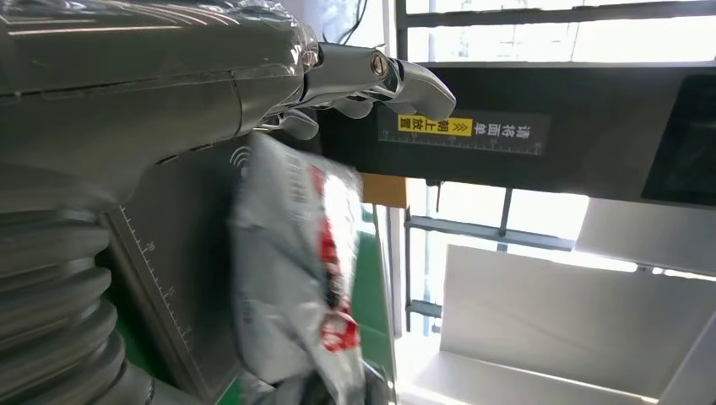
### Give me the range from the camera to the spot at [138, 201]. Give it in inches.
Estimated at 10.4 in.

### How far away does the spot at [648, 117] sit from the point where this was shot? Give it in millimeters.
Around 345 mm.

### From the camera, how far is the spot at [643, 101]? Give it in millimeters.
I'd say 341 mm.

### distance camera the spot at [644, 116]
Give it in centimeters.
The depth is 34.6 cm.

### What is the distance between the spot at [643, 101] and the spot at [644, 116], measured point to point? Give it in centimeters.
It comes to 1.5 cm.

